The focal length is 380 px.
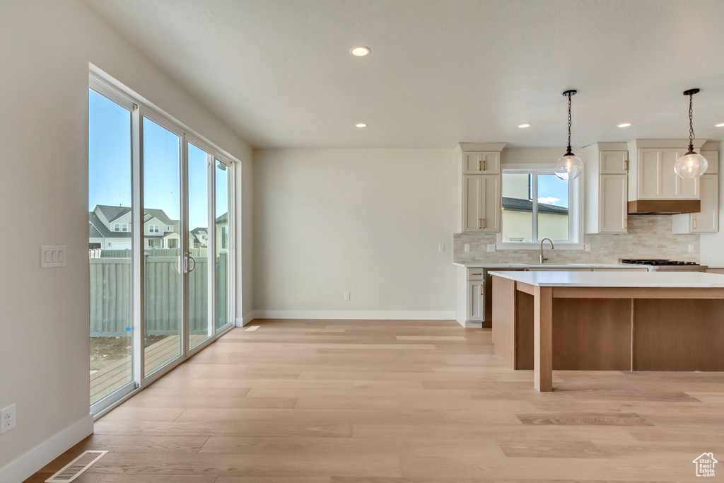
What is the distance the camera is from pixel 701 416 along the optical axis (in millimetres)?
2420

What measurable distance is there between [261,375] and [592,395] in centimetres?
253

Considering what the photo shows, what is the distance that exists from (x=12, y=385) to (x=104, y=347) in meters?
0.82

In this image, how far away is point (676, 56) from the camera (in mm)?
2748

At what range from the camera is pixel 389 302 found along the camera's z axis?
5.57m

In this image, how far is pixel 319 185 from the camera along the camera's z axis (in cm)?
560

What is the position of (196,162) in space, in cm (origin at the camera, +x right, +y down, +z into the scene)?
(-170, -81, 395)

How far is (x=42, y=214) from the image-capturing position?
189 centimetres

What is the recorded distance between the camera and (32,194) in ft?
6.03

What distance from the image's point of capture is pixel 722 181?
16.3 feet

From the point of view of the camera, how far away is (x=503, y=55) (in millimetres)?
2764

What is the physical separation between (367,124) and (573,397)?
3.30 metres

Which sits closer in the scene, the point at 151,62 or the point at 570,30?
the point at 570,30

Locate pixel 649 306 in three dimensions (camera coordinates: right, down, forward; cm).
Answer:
(247, 56, 330)

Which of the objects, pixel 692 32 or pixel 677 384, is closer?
pixel 692 32

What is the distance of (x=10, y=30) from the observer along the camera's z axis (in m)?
1.72

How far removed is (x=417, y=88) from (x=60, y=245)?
9.21 feet

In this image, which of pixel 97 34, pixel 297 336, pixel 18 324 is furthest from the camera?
pixel 297 336

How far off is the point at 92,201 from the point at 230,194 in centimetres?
265

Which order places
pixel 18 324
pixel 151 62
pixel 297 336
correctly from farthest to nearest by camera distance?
1. pixel 297 336
2. pixel 151 62
3. pixel 18 324

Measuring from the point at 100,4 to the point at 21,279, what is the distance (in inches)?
62.4

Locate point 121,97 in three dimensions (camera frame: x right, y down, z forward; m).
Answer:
(-1.67, -1.00, 2.67)

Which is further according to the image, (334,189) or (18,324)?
(334,189)
